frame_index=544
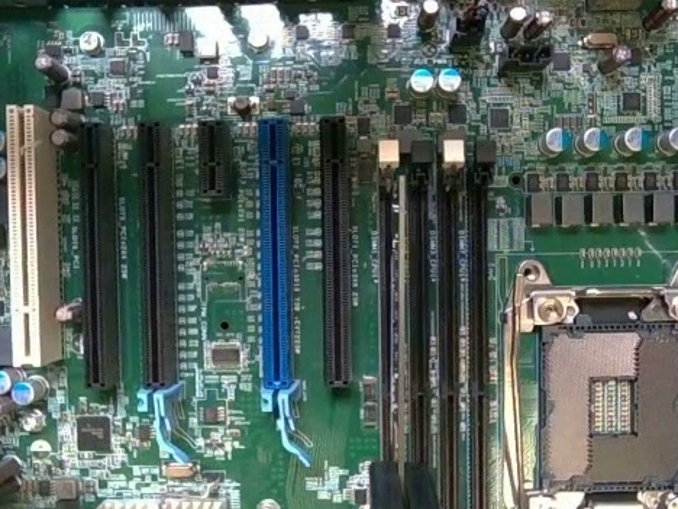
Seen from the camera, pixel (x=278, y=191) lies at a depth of 19.1 centimeters.
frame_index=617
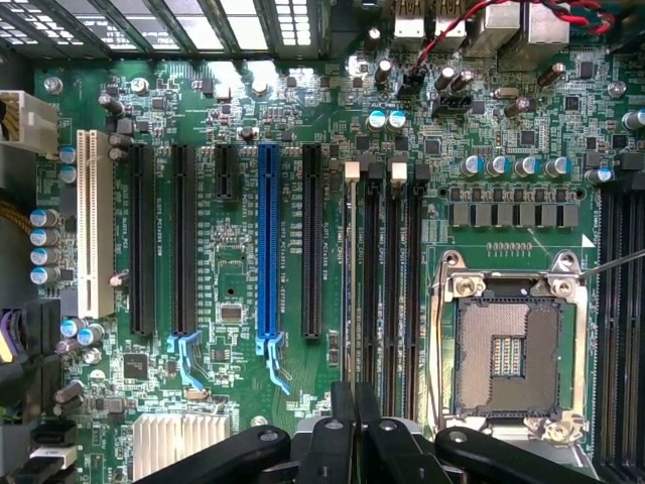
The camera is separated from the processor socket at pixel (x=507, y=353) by 19.2 centimeters.
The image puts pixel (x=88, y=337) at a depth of 18.7 centimeters.
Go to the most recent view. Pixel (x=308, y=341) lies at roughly 19.4 centimeters from the camera.
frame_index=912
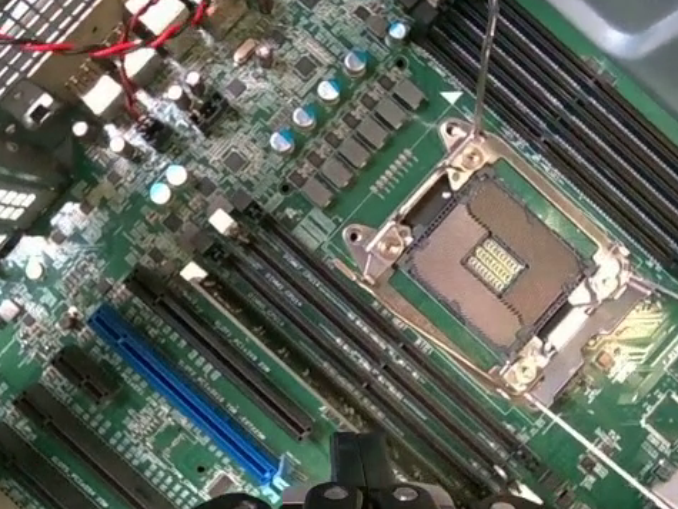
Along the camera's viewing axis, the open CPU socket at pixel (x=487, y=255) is 22.0 centimeters out.
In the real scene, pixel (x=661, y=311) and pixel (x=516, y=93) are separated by 10.2 centimeters, point to point.
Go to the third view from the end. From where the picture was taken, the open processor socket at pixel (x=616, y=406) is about 19.6 centimeters away.
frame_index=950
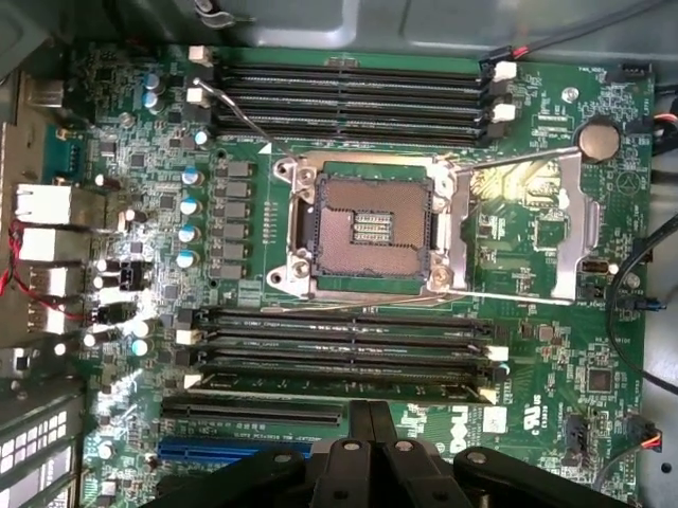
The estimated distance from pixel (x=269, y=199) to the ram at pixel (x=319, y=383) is 9.6 centimeters.
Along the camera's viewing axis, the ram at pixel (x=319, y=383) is 20.7 centimeters out.
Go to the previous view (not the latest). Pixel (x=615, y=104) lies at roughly 21.7 centimeters from the camera.
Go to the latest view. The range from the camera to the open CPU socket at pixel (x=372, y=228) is 21.3 centimeters.
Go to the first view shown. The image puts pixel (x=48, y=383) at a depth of 20.3 centimeters.
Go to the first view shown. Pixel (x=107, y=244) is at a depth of 19.8 centimeters.
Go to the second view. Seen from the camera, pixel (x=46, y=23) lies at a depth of 16.0 centimeters.
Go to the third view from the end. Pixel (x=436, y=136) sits 19.1 centimeters from the camera.
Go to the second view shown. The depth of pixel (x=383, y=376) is 19.2 centimeters.
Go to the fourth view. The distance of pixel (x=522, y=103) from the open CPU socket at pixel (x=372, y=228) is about 10.2 centimeters.
